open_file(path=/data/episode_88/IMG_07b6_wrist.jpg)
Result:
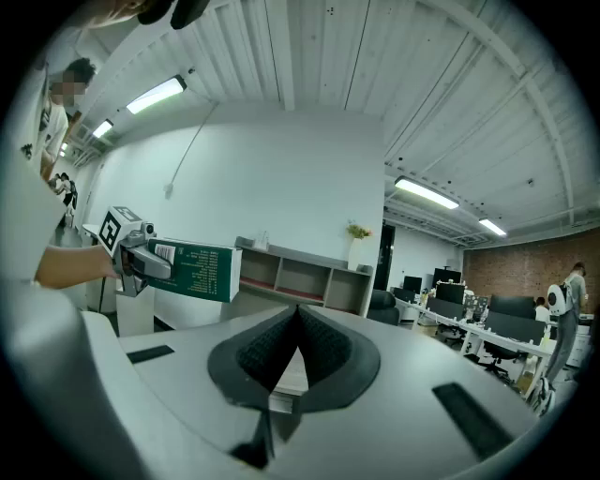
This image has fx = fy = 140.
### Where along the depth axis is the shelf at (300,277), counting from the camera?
From the viewpoint of this photo, the shelf at (300,277) is 0.964m away.

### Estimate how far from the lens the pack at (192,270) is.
The z-distance from the camera to the pack at (192,270) is 0.175m.

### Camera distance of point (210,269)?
Seen from the camera, point (210,269) lies at a depth of 0.180m.

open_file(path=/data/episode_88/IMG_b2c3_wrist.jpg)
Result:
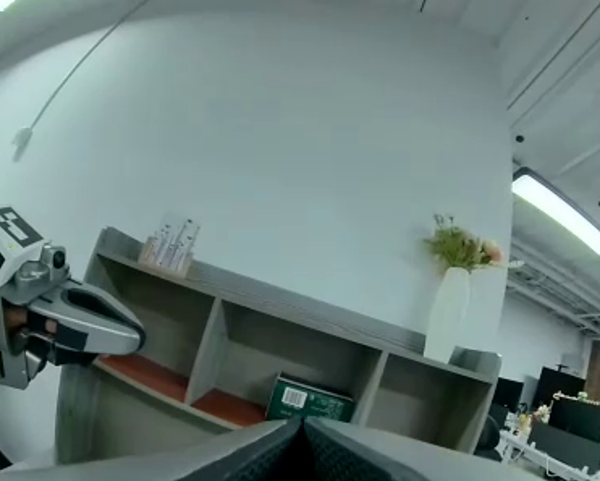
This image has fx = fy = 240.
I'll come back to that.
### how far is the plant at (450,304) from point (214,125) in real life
As the crow flies, point (214,125) to the plant at (450,304) is 0.793m.

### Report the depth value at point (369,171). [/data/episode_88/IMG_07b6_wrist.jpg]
The camera's distance to point (369,171) comes out to 1.078m.

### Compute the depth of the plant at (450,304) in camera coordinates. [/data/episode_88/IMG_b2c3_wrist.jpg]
The camera's distance to the plant at (450,304) comes out to 0.466m.

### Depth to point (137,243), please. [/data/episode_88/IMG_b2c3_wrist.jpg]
As far as I can tell, point (137,243) is 0.561m from the camera.

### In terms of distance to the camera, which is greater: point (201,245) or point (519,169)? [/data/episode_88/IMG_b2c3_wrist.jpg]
Of point (201,245) and point (519,169), the camera is farther from point (519,169).

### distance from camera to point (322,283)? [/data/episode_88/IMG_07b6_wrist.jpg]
Along the camera's viewing axis, point (322,283) is 0.956m out.

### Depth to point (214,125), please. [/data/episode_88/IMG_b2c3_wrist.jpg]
The camera is separated from point (214,125) by 0.714m.

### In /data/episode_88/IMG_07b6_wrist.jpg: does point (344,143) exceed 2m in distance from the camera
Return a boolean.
false

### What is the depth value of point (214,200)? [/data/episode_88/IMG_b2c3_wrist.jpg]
The depth of point (214,200) is 0.628m.

